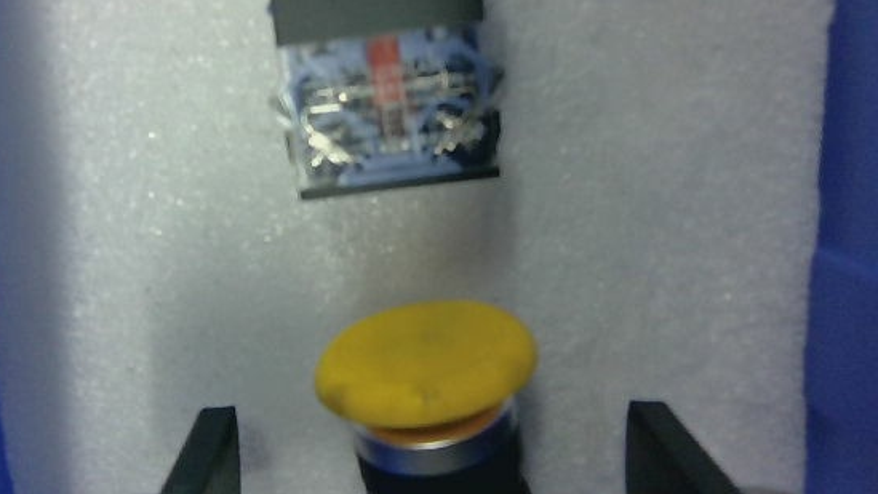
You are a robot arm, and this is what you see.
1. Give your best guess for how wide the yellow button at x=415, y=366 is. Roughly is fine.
Close to 4 centimetres.
